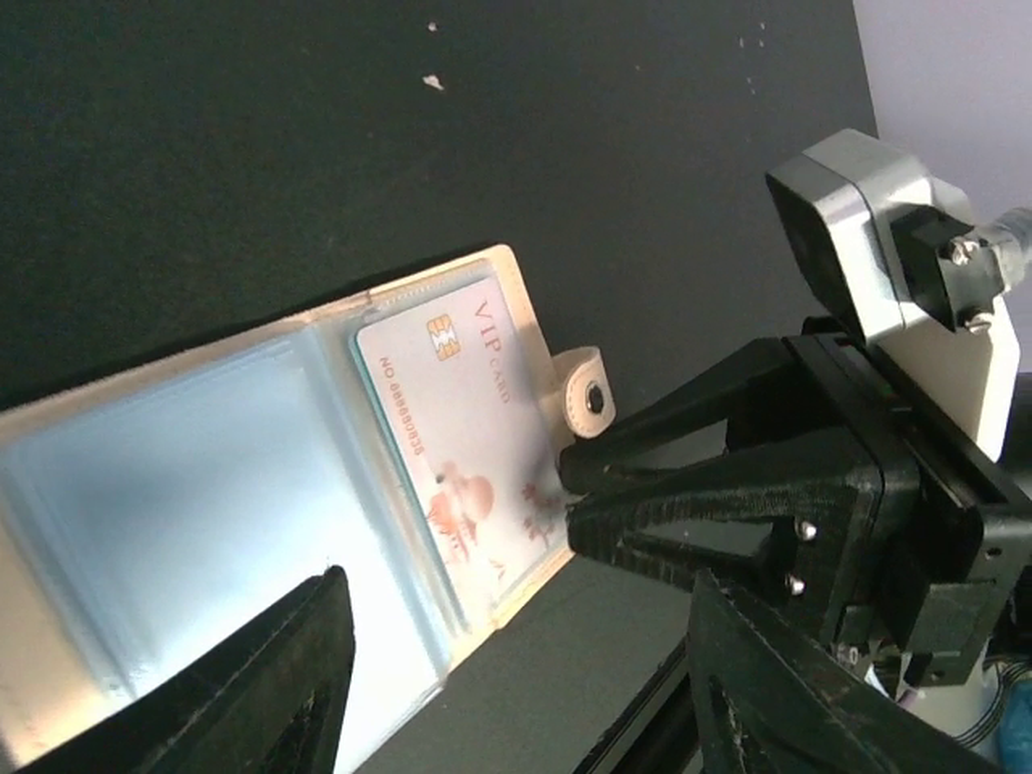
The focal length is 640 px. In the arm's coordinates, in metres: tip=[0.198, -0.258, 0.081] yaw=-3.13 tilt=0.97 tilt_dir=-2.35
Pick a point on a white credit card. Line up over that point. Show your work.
White credit card: at (445, 366)
Spot straight below the gripper: (296, 571)
Gap right in the image ≈ 0.037 m
Gap up in the image ≈ 0.054 m
Image right, in the arm's axes = (cos(yaw), sin(yaw)) = (cos(-3.13), sin(-3.13)) = (-1.000, -0.012)
Image up, in the arm's axes = (-sin(yaw), cos(yaw)) = (0.012, -1.000)
Move = gap right * image right + gap up * image up = 0.037 * (-1.000, -0.012) + 0.054 * (0.012, -1.000) = (-0.036, -0.054) m
Goal = tip + move = (0.198, -0.258) + (-0.036, -0.054) = (0.162, -0.312) m
Distance to move = sqrt((-0.036)^2 + (-0.054)^2) = 0.065 m
Lined up to begin with (within 0.02 m)? 0.065 >= 0.02, so no
